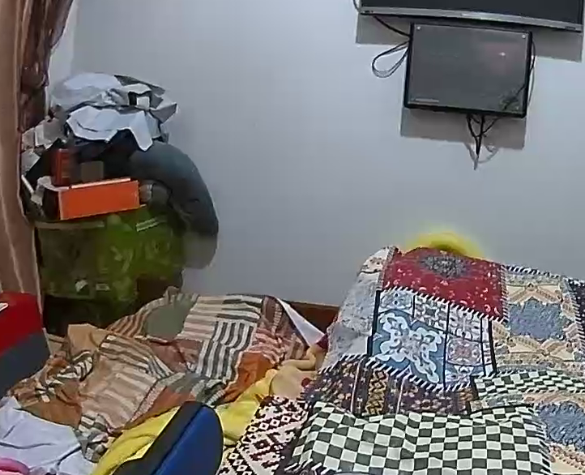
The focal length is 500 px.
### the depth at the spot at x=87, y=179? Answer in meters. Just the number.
1.56

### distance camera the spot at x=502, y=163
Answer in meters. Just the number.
1.53

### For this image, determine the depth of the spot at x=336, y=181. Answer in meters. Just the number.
1.74

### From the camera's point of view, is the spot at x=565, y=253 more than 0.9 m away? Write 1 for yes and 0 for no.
1

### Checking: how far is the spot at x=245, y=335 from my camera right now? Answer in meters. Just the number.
1.16

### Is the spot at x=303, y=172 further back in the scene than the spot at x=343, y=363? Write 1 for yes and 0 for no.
1

